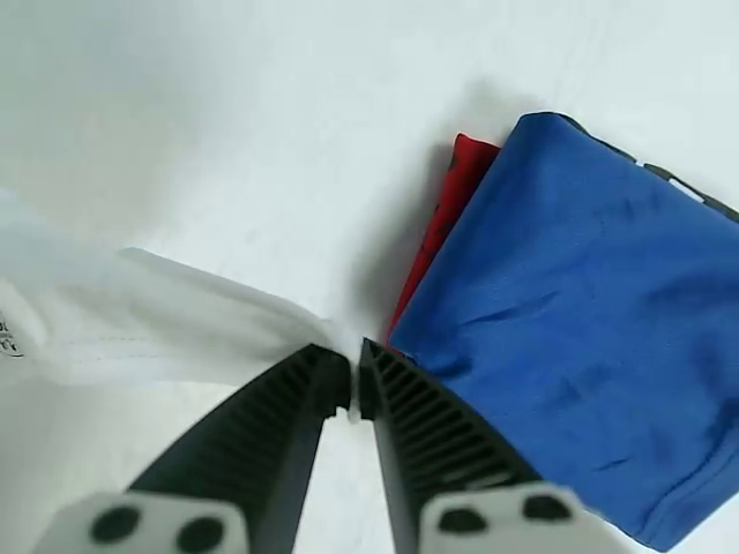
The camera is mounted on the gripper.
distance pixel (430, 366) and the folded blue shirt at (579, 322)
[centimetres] The distance is about 6.4 cm.
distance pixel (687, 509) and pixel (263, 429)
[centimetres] The distance is about 22.2 cm.
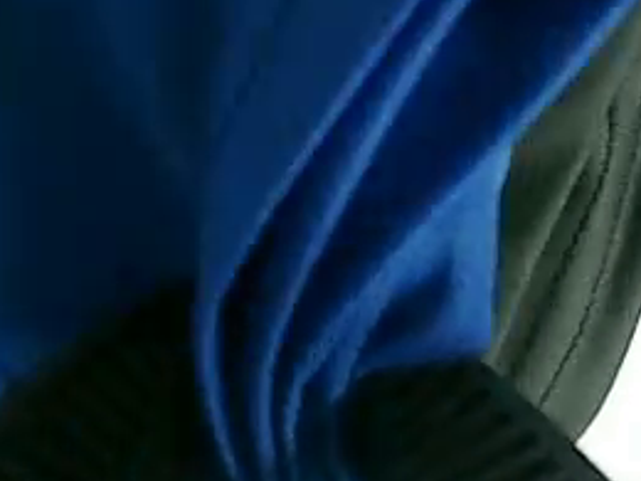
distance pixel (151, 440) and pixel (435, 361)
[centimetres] The distance is about 3.0 cm.
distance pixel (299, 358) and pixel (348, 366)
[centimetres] The distance is about 0.7 cm.
